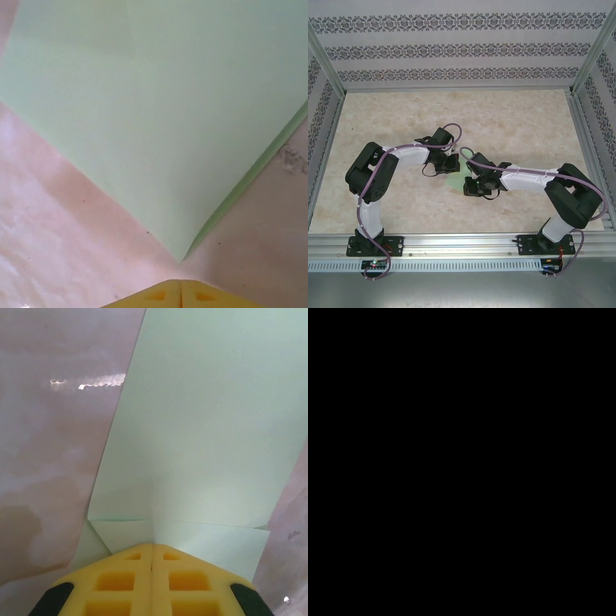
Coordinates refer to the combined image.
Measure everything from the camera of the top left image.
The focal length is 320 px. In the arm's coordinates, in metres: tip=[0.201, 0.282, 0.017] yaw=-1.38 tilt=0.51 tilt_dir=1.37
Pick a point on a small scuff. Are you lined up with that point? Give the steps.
Small scuff: at (297, 162)
Where the gripper would land: (195, 279)
Error right in the picture ≈ 0.027 m
Error up in the picture ≈ 0.041 m
Picture right, in the arm's axes = (cos(yaw), sin(yaw)) = (cos(-1.38), sin(-1.38)) = (0.190, -0.982)
Picture up, in the arm's axes = (-sin(yaw), cos(yaw)) = (0.982, 0.190)
Move = error right × picture right + error up × picture up = 0.027 × (0.190, -0.982) + 0.041 × (0.982, 0.190) = (0.045, -0.019) m
Target = tip + move = (0.201, 0.282) + (0.045, -0.019) = (0.246, 0.263) m
Length of the move = √(0.045² + (-0.019)²) = 0.049 m
Lined up (within 0.02 m)? 0.049 ≥ 0.02, so no
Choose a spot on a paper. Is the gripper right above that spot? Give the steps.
Paper: at (180, 84)
Where the gripper would land: (195, 279)
Error right in the picture ≈ -0.005 m
Error up in the picture ≈ 0.060 m
Picture right, in the arm's axes = (cos(yaw), sin(yaw)) = (cos(-1.38), sin(-1.38)) = (0.190, -0.982)
Picture up, in the arm's axes = (-sin(yaw), cos(yaw)) = (0.982, 0.190)
Move = error right × picture right + error up × picture up = -0.005 × (0.190, -0.982) + 0.060 × (0.982, 0.190) = (0.058, 0.016) m
Target = tip + move = (0.201, 0.282) + (0.058, 0.016) = (0.259, 0.298) m
Length of the move = √(0.058² + 0.016²) = 0.060 m
Lined up (within 0.02 m)? 0.060 ≥ 0.02, so no
